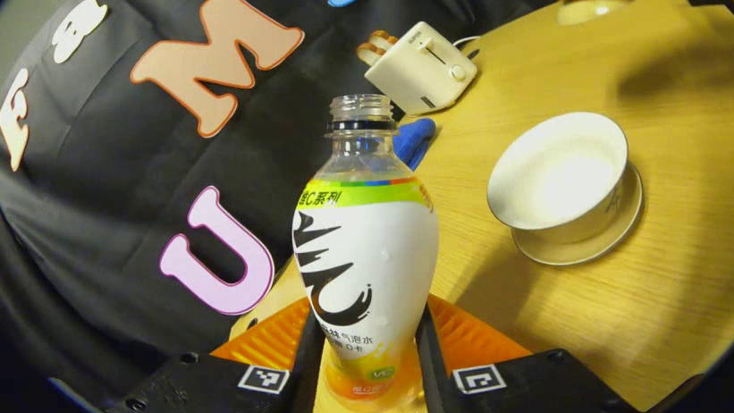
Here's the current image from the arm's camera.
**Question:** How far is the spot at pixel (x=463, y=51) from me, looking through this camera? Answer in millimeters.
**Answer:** 664

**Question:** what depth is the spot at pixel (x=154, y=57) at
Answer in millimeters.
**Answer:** 430

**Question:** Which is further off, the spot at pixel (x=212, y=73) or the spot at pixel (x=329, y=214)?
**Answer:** spot at pixel (x=212, y=73)

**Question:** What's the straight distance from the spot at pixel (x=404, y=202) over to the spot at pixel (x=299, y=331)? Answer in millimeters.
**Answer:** 73

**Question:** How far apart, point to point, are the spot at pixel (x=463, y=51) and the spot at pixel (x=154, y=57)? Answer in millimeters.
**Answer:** 815

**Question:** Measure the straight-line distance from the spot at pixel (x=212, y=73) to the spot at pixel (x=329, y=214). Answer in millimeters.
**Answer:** 613

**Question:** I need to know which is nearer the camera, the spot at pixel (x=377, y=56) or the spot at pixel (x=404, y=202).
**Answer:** spot at pixel (x=404, y=202)

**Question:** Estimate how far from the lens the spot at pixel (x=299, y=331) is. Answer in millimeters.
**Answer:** 105

